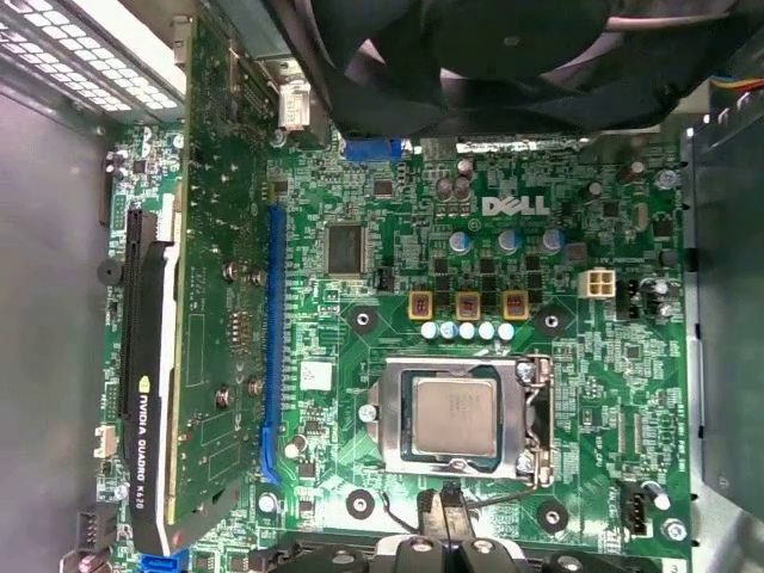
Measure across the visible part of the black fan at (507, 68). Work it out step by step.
Real size ≈ 9.7 cm
Edges: (303, 68), (713, 68)
Size in the image = 713 − 303 = 410 px
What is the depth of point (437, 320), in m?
0.191
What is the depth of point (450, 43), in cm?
9.8
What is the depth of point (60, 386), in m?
0.192
